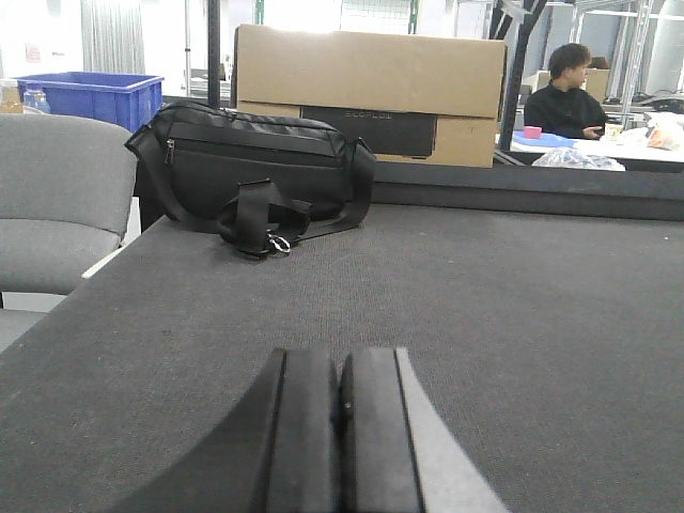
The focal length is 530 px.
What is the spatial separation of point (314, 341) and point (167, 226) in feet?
1.27

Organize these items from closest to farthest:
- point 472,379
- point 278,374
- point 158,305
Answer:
point 278,374
point 472,379
point 158,305

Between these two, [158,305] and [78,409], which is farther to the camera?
[158,305]

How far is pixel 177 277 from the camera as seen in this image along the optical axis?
0.58m

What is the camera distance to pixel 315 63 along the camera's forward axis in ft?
2.89

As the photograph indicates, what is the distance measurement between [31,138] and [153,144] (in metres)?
0.58

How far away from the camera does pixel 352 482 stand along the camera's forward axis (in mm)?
73

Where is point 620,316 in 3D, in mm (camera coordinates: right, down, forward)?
(293, 85, 536)

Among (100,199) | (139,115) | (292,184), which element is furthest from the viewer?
(139,115)

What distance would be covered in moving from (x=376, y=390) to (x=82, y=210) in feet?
3.89

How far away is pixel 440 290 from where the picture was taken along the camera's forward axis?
575 mm

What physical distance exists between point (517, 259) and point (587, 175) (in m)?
0.32

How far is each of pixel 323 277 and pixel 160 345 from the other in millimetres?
208

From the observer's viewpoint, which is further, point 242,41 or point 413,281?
point 242,41

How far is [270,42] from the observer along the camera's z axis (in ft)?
2.89

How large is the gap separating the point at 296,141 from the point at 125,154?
526 mm

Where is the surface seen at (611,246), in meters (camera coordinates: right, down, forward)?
(0.408, 0.020, 0.767)

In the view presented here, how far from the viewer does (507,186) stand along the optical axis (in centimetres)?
90.6

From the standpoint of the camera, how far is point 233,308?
1.664 ft

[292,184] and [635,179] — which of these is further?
[635,179]

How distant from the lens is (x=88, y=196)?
3.745ft

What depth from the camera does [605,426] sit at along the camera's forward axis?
0.36 m

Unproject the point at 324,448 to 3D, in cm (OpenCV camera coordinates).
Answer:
(-0.1, 3.2, 7.8)
